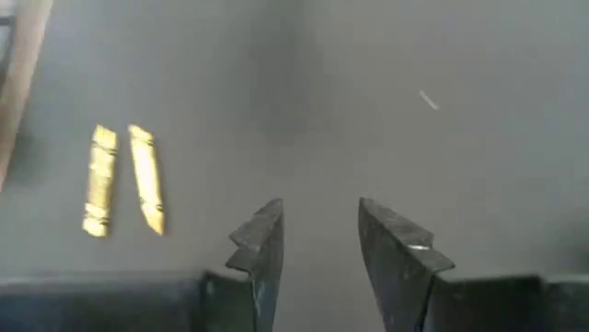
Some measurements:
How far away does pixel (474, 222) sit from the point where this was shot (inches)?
approx. 8.3 in

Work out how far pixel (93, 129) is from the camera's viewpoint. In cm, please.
approx. 26.9 cm

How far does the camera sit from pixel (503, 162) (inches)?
approx. 8.8 in

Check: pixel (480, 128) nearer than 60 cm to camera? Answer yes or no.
yes

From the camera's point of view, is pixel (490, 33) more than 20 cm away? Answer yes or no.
yes

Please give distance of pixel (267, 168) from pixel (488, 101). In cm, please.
approx. 18.6 cm

